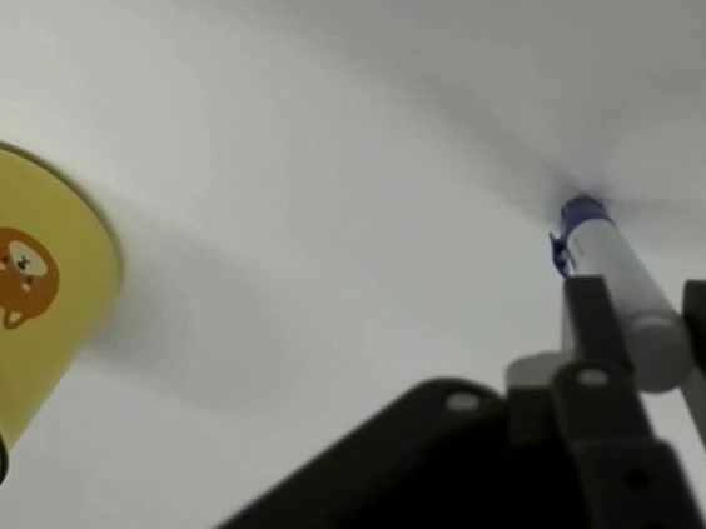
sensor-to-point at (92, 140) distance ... 32.1 cm
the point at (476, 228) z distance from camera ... 29.7 cm
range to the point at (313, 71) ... 27.4 cm
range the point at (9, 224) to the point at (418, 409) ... 21.8 cm
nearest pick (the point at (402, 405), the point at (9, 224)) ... the point at (402, 405)
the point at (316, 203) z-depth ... 31.1 cm
